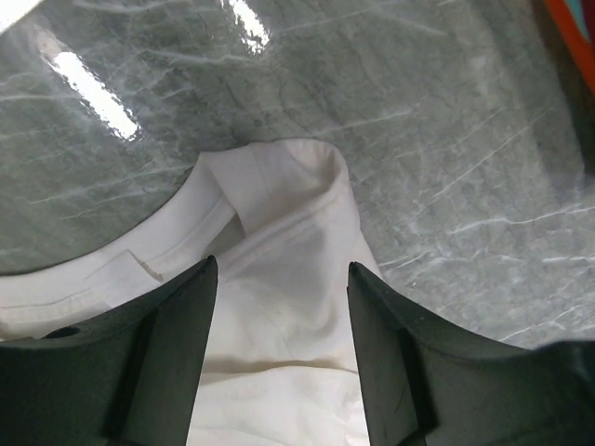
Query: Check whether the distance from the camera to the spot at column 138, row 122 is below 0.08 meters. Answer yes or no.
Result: No
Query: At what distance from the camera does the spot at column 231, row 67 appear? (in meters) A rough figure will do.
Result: About 0.17 meters
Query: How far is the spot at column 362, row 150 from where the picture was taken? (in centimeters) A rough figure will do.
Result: About 20 centimeters
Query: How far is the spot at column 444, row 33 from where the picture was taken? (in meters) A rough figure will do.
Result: About 0.18 meters
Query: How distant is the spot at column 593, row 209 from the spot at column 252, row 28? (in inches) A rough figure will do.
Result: About 11 inches
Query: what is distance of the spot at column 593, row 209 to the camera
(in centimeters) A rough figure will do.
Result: About 27 centimeters
